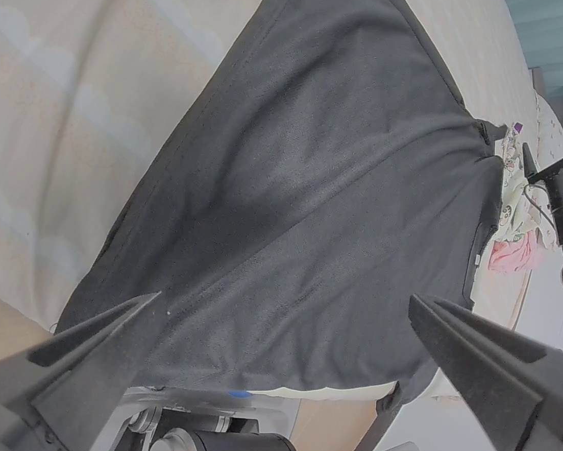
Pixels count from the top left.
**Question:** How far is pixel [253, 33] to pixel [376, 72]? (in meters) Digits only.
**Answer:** 0.132

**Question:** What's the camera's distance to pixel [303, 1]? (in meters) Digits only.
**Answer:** 0.159

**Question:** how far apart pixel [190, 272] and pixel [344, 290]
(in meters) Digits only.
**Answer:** 0.141

